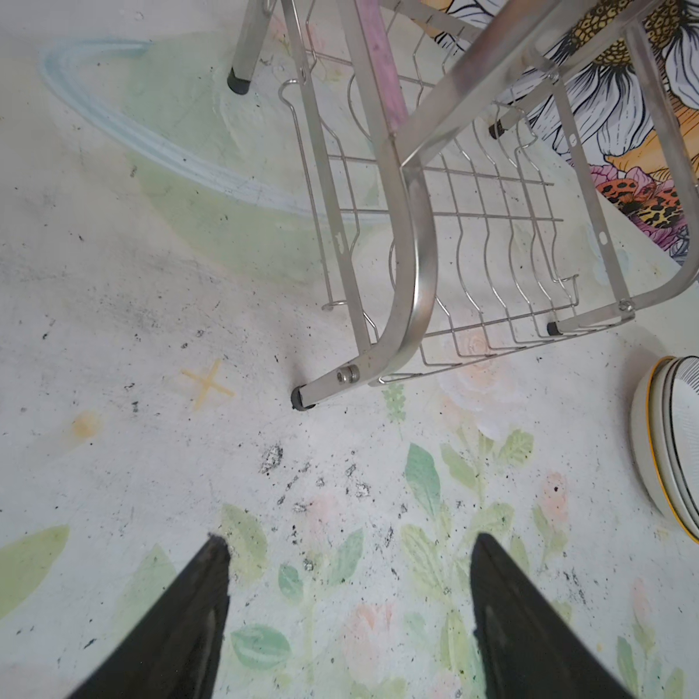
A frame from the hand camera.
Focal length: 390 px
the dish rack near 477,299 depth along approach from fingertips: 295 mm.
lateral correction for the dish rack: 126 mm to the right.
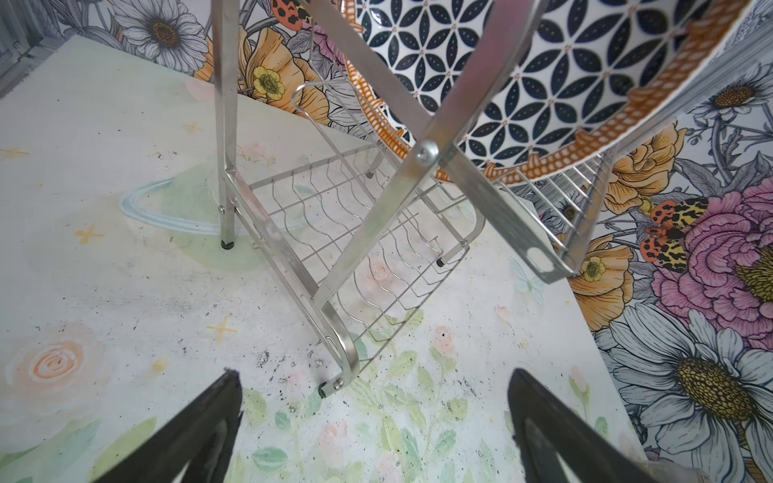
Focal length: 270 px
the plate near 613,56 depth along approach from fingertips: 95 mm.
lateral correction for the plate: 120 mm to the right.
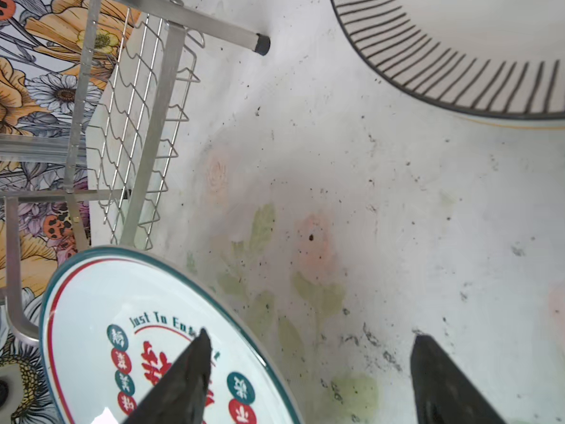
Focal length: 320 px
the plate near 124,311 depth along approach from fingertips: 80 mm.
lateral correction for the plate near 124,311: 113 mm to the left.
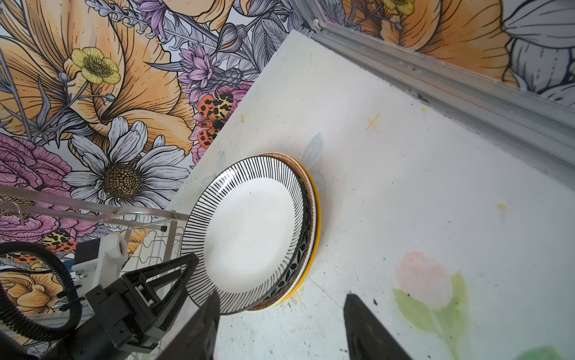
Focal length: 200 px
the black-striped white plate near 246,224 depth along approach from fingertips: 207 mm.
lateral correction for the black-striped white plate near 246,224: 53 mm to the left.
